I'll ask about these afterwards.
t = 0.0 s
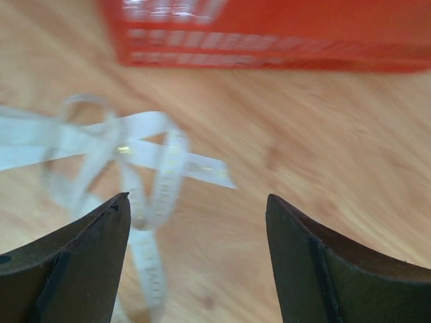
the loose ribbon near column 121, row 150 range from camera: 0.310 m
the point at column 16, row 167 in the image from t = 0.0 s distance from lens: 0.282 m
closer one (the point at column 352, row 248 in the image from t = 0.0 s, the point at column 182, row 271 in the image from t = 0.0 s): the point at column 352, row 248 in the image from t = 0.0 s
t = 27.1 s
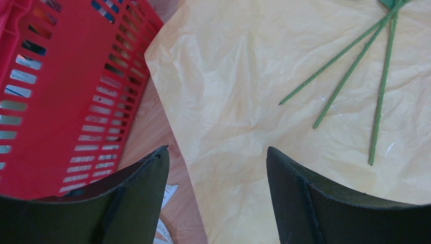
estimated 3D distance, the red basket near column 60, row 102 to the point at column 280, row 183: 0.272 m
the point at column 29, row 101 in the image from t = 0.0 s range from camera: 0.289 m
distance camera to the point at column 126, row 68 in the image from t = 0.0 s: 0.319 m
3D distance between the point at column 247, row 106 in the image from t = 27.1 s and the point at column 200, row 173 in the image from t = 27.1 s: 0.128 m
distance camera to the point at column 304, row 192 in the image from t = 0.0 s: 0.368 m
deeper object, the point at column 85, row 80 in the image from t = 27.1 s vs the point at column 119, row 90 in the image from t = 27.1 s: the point at column 119, row 90 in the image from t = 27.1 s
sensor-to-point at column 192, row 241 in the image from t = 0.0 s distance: 0.325 m
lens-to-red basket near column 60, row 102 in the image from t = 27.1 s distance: 0.265 m
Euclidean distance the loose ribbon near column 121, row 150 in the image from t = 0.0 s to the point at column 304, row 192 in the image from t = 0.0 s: 0.207 m
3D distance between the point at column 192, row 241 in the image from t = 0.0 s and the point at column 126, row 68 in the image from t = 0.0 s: 0.188 m
